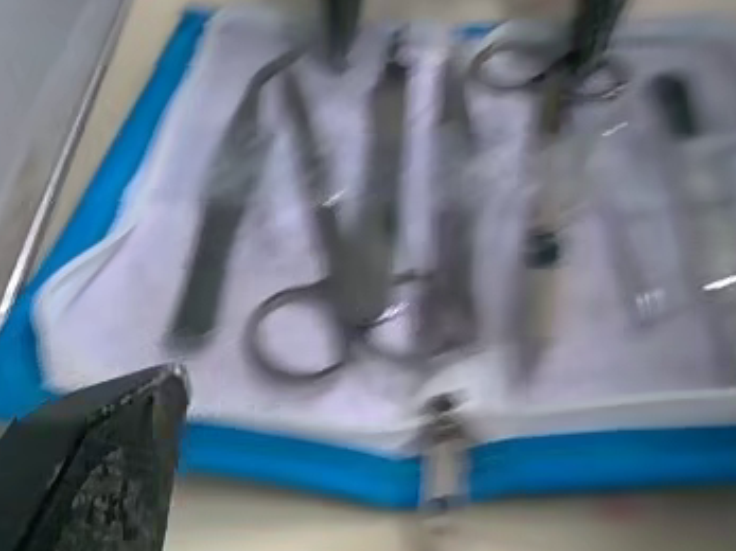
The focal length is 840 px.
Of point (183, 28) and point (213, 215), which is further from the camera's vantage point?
point (183, 28)

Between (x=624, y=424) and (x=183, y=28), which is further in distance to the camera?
(x=183, y=28)

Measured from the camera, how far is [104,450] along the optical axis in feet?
0.249

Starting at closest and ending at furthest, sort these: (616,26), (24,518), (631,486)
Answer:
(24,518) < (631,486) < (616,26)

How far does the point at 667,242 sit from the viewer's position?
19.3cm

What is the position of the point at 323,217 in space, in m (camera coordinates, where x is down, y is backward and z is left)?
(-0.014, -0.203, 0.010)

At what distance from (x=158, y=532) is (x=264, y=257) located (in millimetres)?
109

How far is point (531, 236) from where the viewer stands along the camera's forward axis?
7.74 inches

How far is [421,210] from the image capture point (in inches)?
8.01

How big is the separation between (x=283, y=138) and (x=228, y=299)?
0.059m

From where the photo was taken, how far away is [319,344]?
17.6cm

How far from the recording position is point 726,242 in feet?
0.626

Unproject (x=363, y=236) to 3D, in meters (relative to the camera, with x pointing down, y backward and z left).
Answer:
(-0.009, -0.197, 0.001)

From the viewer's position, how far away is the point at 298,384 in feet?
0.554

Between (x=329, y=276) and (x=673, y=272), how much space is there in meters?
0.078

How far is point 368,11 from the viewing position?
0.903 ft

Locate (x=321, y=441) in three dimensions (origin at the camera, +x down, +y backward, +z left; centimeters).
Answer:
(3.2, -16.0, 0.9)

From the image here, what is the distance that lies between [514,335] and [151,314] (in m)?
0.079

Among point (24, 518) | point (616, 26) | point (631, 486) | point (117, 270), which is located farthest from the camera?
point (616, 26)

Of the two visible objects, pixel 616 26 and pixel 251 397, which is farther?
pixel 616 26

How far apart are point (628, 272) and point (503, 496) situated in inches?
2.49

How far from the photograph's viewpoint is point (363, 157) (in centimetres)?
22.0

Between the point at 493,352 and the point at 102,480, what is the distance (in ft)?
0.357
